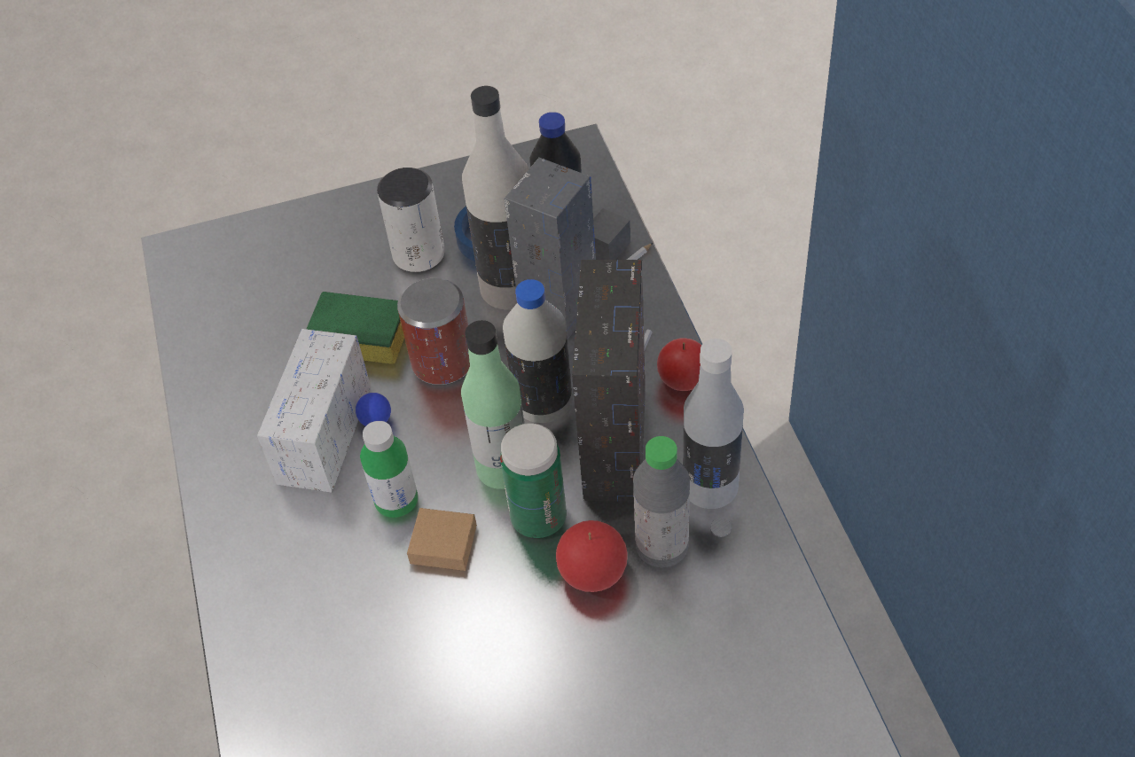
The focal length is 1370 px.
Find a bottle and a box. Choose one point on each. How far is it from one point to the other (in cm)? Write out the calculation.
Bottle: at (387, 471), depth ≈ 141.1 cm
Box: at (551, 232), depth ≈ 148.0 cm
Difference across the image ≈ 30.4 cm
Depth difference = 148.0 − 141.1 = 6.9 cm
Distance = √(difference across the image² + depth difference²) = √(30.4² + 6.9²) = 31.2 cm
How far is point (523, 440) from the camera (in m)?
1.366
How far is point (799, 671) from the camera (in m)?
1.340
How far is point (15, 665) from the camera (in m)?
2.348
